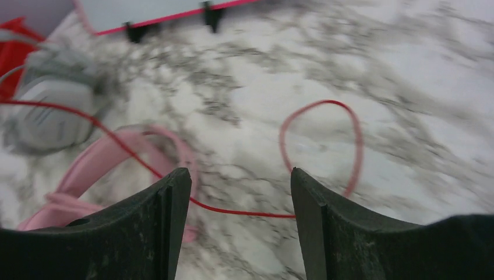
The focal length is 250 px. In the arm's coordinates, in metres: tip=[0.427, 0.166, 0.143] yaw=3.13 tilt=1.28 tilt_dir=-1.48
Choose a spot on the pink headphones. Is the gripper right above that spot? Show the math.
Pink headphones: at (103, 156)
Spot straight below the gripper: (284, 204)
Offset right in the picture ≈ -0.225 m
Offset up in the picture ≈ 0.068 m
Picture right, in the arm's axes = (cos(yaw), sin(yaw)) = (cos(3.13), sin(3.13)) = (-1.000, 0.012)
Picture up, in the arm's axes = (-sin(yaw), cos(yaw)) = (-0.012, -1.000)
Move = offset right · picture right + offset up · picture up = -0.225 · (-1.000, 0.012) + 0.068 · (-0.012, -1.000) = (0.224, -0.071) m
Target = tip + move = (0.427, 0.166) + (0.224, -0.071) = (0.651, 0.095) m
Distance to move = √(0.224² + (-0.071)²) = 0.235 m
Lined up (within 0.02 m)? 0.235 ≥ 0.02, so no
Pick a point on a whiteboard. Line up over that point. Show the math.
Whiteboard: at (105, 14)
Spot straight below the gripper: (284, 204)
Offset right in the picture ≈ -0.281 m
Offset up in the picture ≈ 0.326 m
Picture right, in the arm's axes = (cos(yaw), sin(yaw)) = (cos(3.13), sin(3.13)) = (-1.000, 0.012)
Picture up, in the arm's axes = (-sin(yaw), cos(yaw)) = (-0.012, -1.000)
Move = offset right · picture right + offset up · picture up = -0.281 · (-1.000, 0.012) + 0.326 · (-0.012, -1.000) = (0.277, -0.329) m
Target = tip + move = (0.427, 0.166) + (0.277, -0.329) = (0.704, -0.163) m
Distance to move = √(0.277² + (-0.329)²) = 0.430 m
Lined up before the move (within 0.02 m)? 0.430 ≥ 0.02, so no
